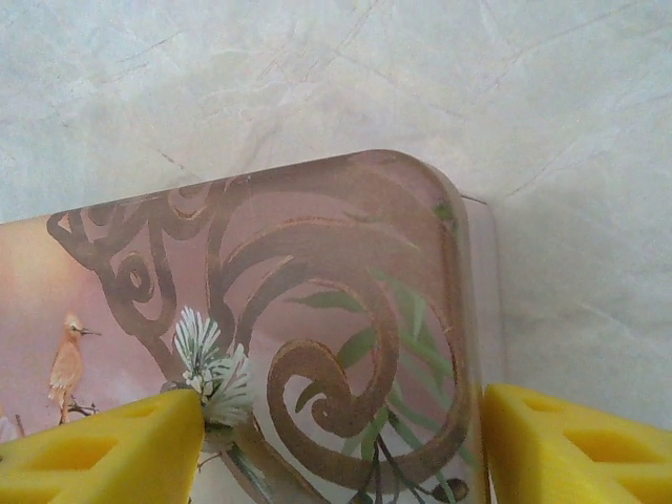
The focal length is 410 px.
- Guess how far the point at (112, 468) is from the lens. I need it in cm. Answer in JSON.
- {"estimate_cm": 6.1}
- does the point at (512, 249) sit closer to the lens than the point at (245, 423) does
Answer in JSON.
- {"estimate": false}
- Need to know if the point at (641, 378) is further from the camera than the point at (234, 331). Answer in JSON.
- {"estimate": true}
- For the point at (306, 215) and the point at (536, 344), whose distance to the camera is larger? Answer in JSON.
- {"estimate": "point at (536, 344)"}
